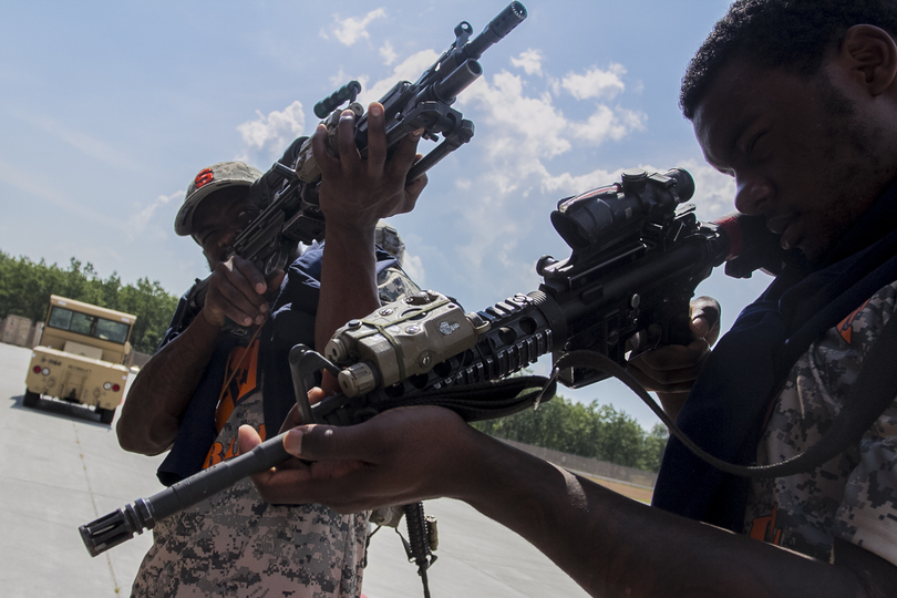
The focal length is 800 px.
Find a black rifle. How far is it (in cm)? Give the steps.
Pixel: (506, 336)
Edges: (80, 529), (755, 219)
Span in the image = sqrt((755 - 80)**2 + (529 - 219)**2) = 743 px
True span ~ 62.0 cm
Distance = focal length * true span / span in the image = 800 * 62.0 / 743 = 66.8 cm
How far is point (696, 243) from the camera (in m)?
0.772
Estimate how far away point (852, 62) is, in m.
0.584
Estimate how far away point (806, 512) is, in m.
0.538
